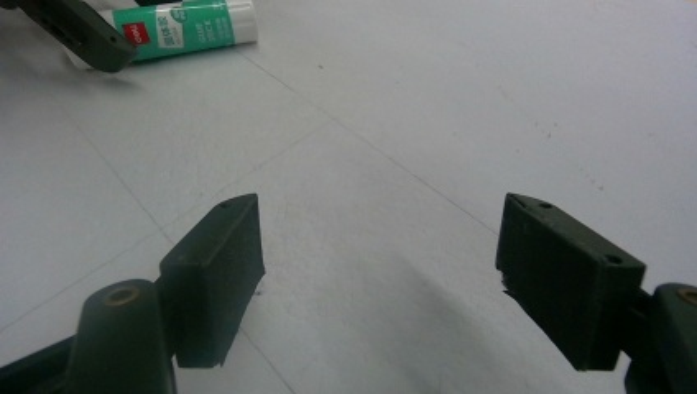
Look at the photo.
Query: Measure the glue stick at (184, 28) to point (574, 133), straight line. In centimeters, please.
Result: 21.2 centimetres
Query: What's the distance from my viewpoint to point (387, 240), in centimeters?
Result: 14.1 centimetres
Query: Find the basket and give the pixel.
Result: can't see any basket
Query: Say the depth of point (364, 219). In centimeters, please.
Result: 14.6 centimetres
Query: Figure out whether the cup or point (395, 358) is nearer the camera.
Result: not found
